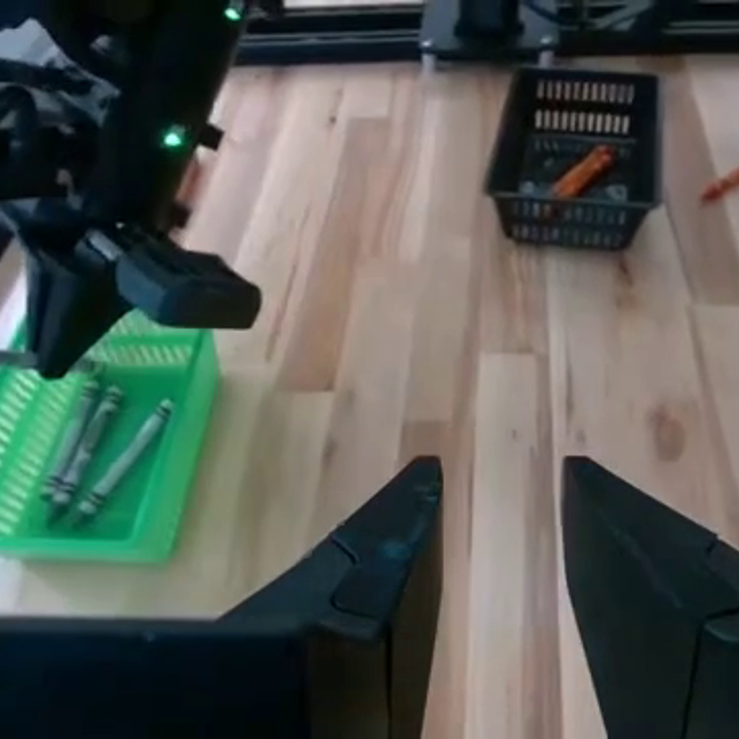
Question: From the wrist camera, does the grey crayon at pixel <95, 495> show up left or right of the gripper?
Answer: left

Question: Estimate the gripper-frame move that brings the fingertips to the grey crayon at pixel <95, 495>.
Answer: 20.7 cm left, then 13.3 cm down, then 22.5 cm forward

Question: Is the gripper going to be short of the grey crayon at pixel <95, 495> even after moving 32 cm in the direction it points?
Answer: No

